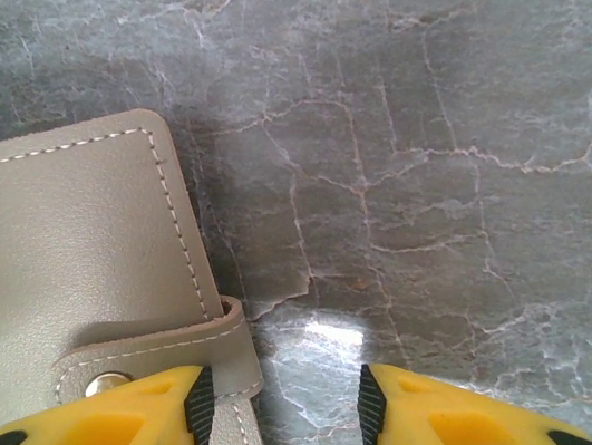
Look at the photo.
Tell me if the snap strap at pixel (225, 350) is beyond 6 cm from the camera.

yes

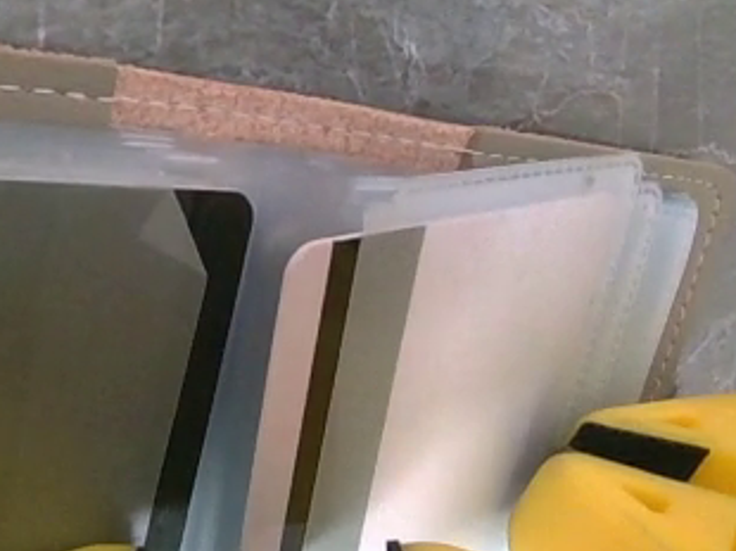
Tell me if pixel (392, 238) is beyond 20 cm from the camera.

no

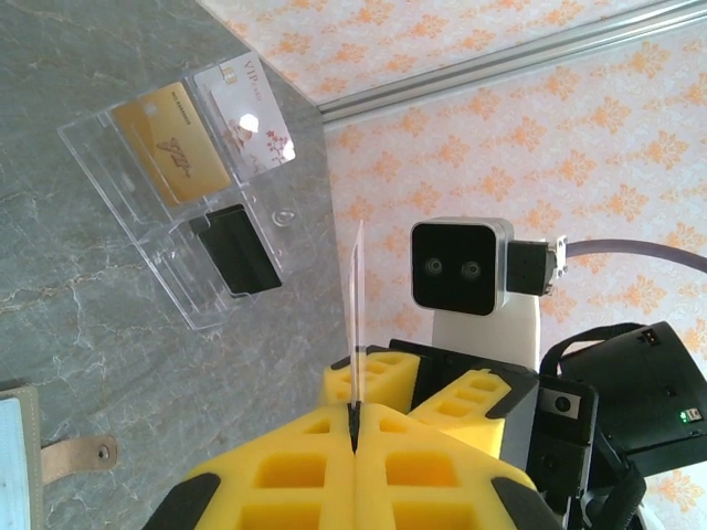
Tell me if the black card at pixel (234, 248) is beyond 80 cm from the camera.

no

